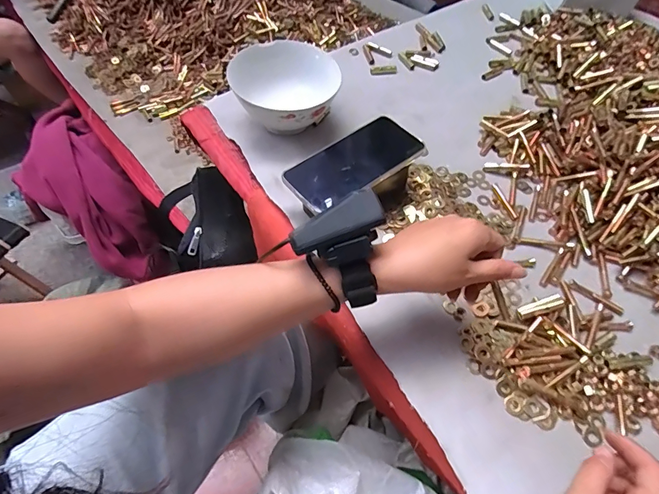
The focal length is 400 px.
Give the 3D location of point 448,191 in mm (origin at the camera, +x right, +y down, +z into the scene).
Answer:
(151, -71, 516)

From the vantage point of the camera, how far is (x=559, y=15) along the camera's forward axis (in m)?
0.722

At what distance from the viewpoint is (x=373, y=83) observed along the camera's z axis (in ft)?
2.123

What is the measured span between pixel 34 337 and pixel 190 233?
1.350 feet

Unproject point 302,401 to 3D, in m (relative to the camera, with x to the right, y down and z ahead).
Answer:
(-0.037, 0.211, 0.553)

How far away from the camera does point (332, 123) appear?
1.950 feet

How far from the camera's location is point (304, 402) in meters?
0.553

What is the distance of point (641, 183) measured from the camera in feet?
1.567

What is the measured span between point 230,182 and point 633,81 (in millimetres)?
582

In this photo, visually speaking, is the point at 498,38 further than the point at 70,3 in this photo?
No

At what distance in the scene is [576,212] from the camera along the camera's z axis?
48.8cm

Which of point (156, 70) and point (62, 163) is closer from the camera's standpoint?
point (62, 163)

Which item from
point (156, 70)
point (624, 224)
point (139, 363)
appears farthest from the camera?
point (156, 70)

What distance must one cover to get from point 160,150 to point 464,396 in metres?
0.757

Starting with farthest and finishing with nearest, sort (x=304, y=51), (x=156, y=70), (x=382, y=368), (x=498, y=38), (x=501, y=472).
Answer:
1. (x=156, y=70)
2. (x=498, y=38)
3. (x=304, y=51)
4. (x=382, y=368)
5. (x=501, y=472)

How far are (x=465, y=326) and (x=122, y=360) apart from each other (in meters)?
0.308

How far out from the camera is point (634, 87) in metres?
0.566

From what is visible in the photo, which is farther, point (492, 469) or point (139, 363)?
point (492, 469)

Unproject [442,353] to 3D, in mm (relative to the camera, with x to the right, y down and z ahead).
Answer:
(109, 102, 389)

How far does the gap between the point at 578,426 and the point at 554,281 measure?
0.493ft

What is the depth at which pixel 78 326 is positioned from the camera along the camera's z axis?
247 millimetres

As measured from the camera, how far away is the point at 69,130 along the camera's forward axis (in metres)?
0.937

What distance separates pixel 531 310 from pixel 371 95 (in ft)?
1.295
